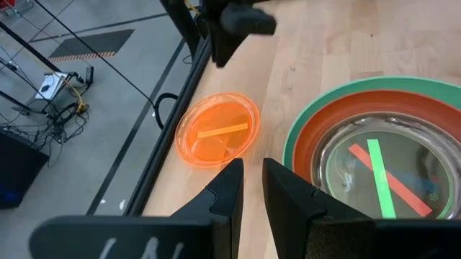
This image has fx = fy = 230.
To center the green plate at x=436, y=89 on the tool axis, the gripper moves 24.8 cm right and 0.7 cm up.
Counting only the direction the gripper points, the green plate at x=436, y=89 is ahead of the jaw tips by 19.8 cm.
Measured sideways from the fingers, the position of the orange plate at x=217, y=130 is 3.9 cm left.
For the fingertips to be even with the orange plate at x=217, y=130, the arm must advance 30.1 cm.
